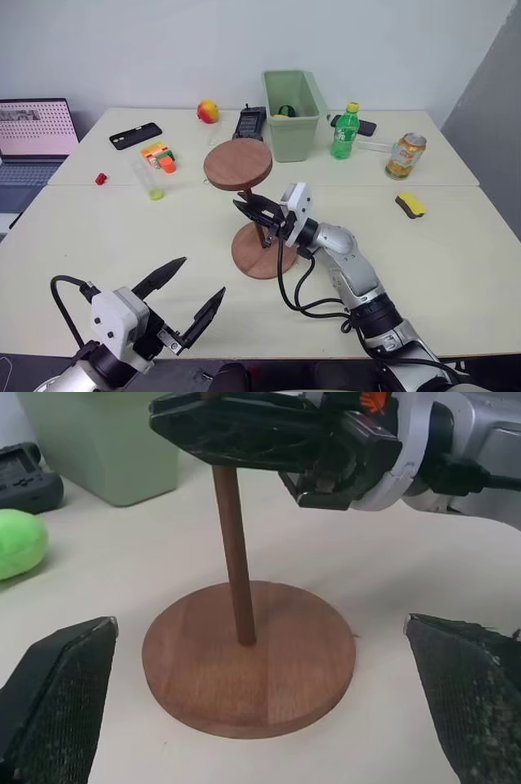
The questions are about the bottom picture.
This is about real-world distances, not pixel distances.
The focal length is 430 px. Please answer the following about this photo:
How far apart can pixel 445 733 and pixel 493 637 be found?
2.2 centimetres

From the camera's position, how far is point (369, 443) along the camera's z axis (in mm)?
173

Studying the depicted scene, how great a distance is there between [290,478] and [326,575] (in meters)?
0.173

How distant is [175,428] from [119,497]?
12.87 inches

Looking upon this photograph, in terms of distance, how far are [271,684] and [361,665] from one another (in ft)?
0.228

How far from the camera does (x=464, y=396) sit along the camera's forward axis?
21.9 centimetres

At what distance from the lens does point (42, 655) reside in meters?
0.072

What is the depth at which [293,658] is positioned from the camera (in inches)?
10.58

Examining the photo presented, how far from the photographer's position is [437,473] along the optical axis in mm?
201

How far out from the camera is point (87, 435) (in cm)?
42.7

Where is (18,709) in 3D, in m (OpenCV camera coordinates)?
(-0.036, 0.018, 0.060)

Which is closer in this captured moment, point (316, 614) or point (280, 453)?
point (280, 453)

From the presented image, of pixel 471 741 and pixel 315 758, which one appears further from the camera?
pixel 315 758

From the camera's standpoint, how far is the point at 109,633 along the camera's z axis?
0.314ft

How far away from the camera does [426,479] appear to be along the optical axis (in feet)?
0.681

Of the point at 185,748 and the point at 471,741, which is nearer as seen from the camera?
the point at 471,741

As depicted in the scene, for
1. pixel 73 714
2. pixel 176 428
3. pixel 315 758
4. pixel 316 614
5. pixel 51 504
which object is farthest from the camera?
pixel 51 504

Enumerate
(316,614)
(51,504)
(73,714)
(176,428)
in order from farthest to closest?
(51,504) → (316,614) → (176,428) → (73,714)

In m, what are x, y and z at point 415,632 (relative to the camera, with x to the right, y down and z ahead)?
(0.036, 0.011, 0.103)

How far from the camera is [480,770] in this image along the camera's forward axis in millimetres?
77

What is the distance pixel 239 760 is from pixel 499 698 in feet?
0.578

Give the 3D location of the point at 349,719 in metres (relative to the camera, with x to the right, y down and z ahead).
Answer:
(0.051, 0.076, 0.249)

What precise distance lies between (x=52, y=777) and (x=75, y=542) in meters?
0.392
